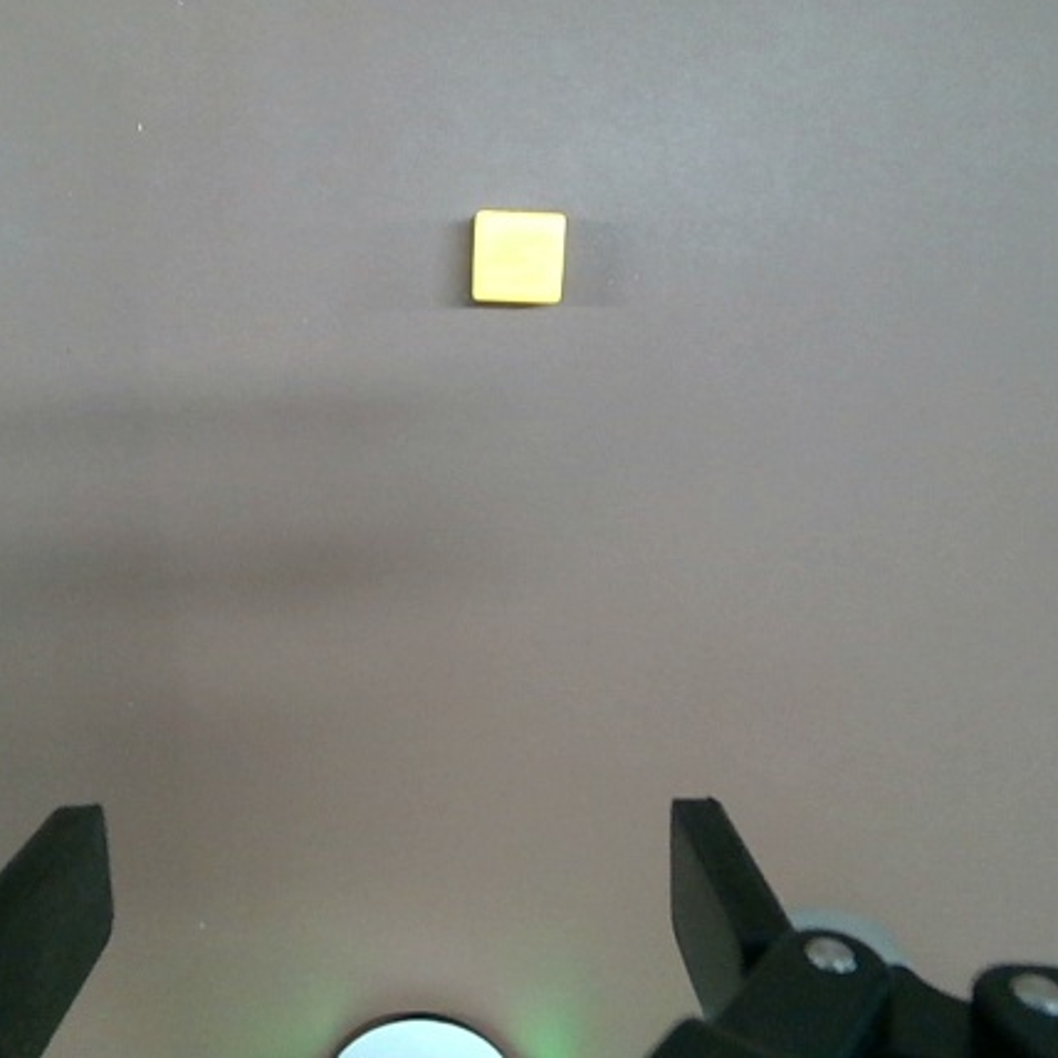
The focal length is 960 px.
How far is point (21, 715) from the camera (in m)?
0.656
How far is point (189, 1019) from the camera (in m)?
0.705
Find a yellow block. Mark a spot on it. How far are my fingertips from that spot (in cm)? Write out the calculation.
Where the fingertips would meet: at (390, 817), depth ≈ 16.4 cm
Yellow block: at (515, 243), depth ≈ 54.2 cm
Ahead = object depth - fingertip depth = 54.2 - 16.4 = 37.8 cm
Right of the fingertips ≈ 4.6 cm
Down from the fingertips ≈ -18.7 cm
Distance = √(ahead² + right² + down²) = √(37.8² + 4.6² + (-18.7)²) = 42.4 cm
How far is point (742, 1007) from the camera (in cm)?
9.8
